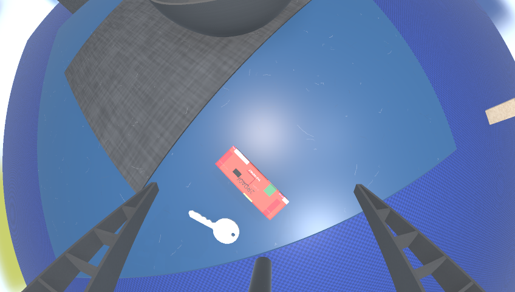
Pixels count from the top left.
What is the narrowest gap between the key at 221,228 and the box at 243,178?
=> 3.1 cm
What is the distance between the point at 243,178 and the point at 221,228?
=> 6.5 cm
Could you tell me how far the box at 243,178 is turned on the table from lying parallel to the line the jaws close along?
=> 45 deg
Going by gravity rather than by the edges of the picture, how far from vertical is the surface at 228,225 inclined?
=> 90 deg
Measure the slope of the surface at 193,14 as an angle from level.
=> 83 deg
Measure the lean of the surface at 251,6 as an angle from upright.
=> 8 deg
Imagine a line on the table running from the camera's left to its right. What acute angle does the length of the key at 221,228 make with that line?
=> 33 deg
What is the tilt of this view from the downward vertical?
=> 10 deg
